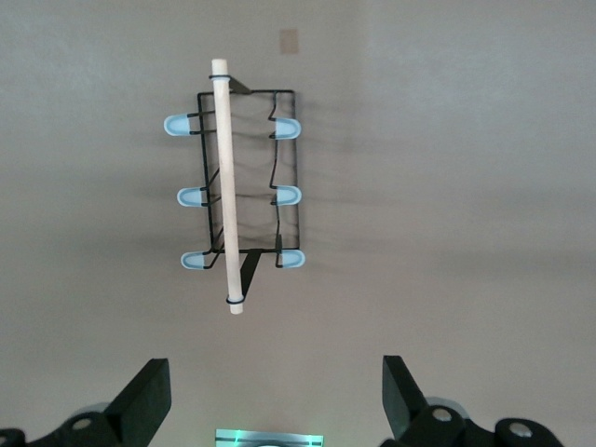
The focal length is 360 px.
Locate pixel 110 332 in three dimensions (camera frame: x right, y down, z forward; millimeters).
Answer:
(-312, 172, 586)

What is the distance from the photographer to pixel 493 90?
1.580ft

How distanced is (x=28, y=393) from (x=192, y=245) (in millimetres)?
408

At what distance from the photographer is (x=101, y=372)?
60.7 cm

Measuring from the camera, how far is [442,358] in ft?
1.962

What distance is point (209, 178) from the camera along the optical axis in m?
0.516

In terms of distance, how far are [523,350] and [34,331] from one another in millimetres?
806

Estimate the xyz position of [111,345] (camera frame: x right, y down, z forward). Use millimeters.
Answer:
(-314, 196, 593)

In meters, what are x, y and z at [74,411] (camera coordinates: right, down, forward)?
(-0.400, 0.323, 0.630)

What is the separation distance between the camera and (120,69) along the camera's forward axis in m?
0.475

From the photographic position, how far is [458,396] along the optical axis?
2.032ft

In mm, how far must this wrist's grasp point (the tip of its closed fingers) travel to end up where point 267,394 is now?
509

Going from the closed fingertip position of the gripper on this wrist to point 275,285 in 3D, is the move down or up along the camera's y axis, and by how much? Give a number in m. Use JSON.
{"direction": "down", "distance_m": 0.028}

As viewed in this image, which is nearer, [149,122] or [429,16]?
[429,16]

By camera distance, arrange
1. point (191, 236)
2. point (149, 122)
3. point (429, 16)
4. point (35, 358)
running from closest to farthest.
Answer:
point (429, 16) < point (149, 122) < point (191, 236) < point (35, 358)

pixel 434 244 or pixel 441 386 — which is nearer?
pixel 434 244

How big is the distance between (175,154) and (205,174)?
0.050 m

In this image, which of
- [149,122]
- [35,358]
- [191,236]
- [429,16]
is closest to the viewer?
[429,16]

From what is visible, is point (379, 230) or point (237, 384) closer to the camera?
point (379, 230)

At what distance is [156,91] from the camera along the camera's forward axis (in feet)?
1.584

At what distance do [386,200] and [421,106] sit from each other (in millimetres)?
136

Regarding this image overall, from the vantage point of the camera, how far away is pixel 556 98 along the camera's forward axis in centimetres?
48.4

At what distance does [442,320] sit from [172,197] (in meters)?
0.461

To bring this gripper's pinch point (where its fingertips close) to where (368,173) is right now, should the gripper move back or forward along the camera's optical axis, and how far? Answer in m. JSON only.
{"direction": "forward", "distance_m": 0.349}

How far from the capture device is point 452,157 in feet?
1.663

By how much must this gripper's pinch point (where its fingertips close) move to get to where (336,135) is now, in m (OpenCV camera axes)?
(0.060, -0.189, 0.334)

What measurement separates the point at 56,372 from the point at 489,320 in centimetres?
72.5
